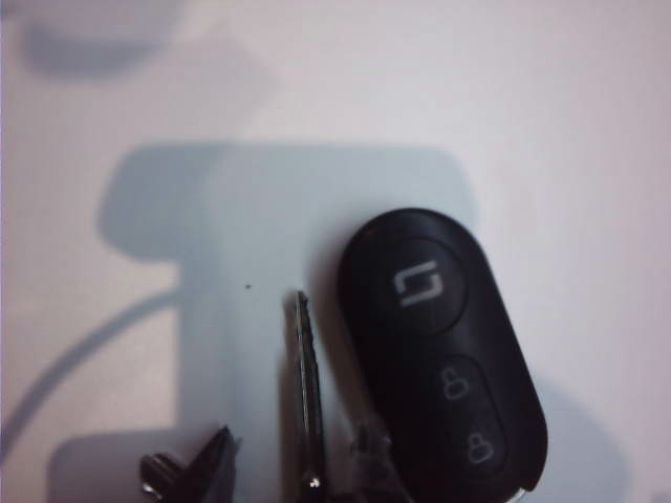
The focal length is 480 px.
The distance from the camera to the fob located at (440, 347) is 9.4 cm.
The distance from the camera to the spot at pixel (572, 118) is 12.4 cm.
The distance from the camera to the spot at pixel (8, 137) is 10.2 cm.
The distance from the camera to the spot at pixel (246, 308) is 10.8 cm.
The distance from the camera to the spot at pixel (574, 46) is 12.5 cm.
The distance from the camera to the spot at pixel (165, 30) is 10.9 cm.
